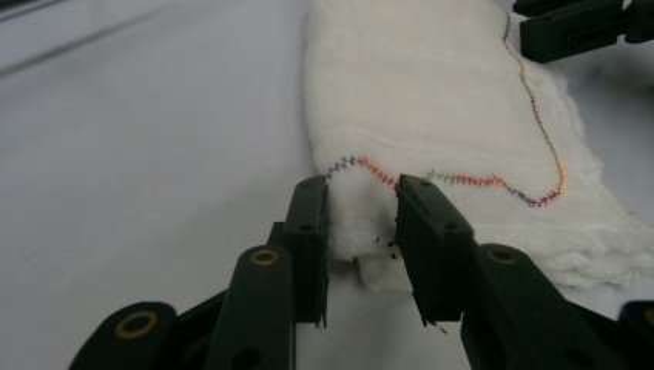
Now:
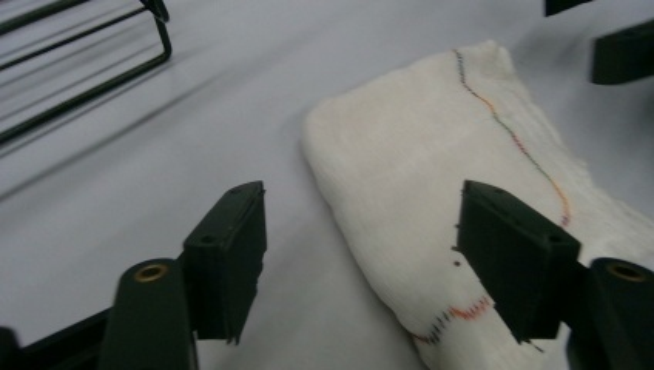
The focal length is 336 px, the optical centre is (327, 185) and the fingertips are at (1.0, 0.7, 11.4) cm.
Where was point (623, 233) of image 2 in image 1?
[620, 227]
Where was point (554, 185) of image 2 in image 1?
[556, 160]
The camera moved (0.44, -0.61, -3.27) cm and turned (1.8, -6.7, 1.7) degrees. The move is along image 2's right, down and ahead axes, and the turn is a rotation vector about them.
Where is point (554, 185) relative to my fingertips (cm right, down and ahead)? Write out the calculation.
Match in image 1: (556, 160)
Lens distortion: small
With the camera's turn undone = (556, 160) rotated by (-1.8, 6.7, -1.7) degrees = (617, 161)
Parallax in x = 617 − 554 = 63 px
Pixels from centre = 617 − 327 = 290 px
Depth = (focal length × move right − pixels from centre × move ahead) ÷ parallax = (336 × 0.44 − 290 × (-3.27)) ÷ 63 = (147.84 − (-948.3)) ÷ 63 = 1096.14 ÷ 63 = 17.4 cm
Right of the camera = (x − centre x) × depth ÷ focal length = (554 − 327) × 17.4 ÷ 336 = 11.8 cm
Down from the camera = (y − centre y) × depth ÷ focal length = (185 − 185) × 17.4 ÷ 336 = 0.0 cm
Offset = (right, down, depth) − fingertips = (11.8, 0.0, 17.4) − (1.0, 0.7, 11.4) = (10.8, -0.7, 6.0) cm
Between the fingers? no
